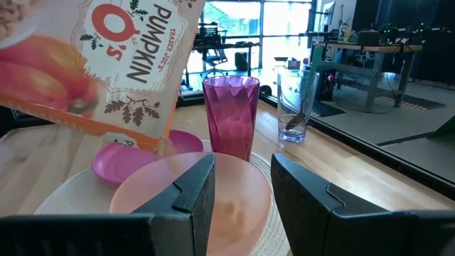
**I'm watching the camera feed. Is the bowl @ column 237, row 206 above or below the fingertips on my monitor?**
Below.

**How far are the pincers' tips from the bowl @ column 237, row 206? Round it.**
21cm.

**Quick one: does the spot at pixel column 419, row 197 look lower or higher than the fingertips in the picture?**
Lower.

